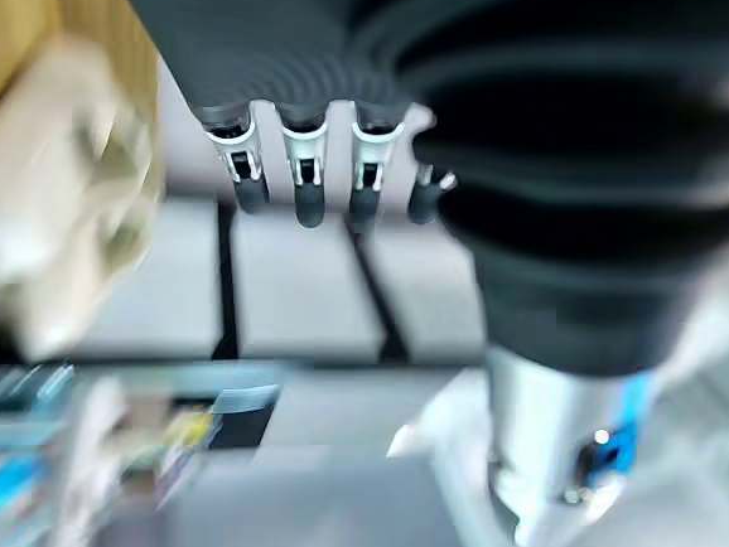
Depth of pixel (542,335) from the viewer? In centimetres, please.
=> about 7.1 centimeters
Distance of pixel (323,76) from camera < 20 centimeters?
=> yes
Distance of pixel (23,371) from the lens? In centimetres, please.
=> about 26.9 centimeters
